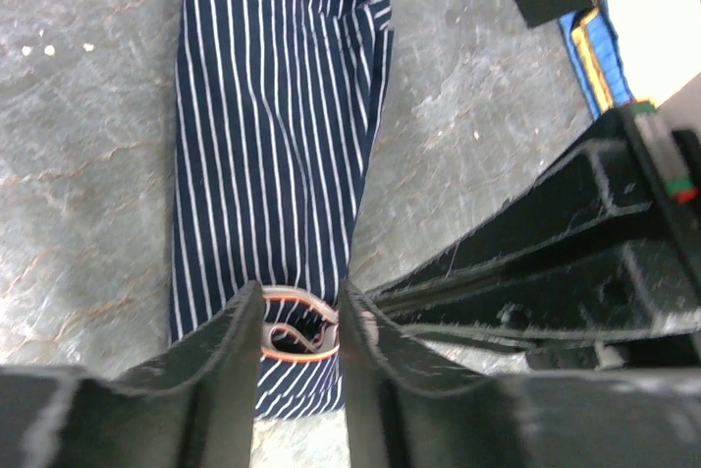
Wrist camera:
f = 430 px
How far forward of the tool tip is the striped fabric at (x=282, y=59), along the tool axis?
Around 11.5cm.
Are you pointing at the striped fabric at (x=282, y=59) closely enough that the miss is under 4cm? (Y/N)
Y.
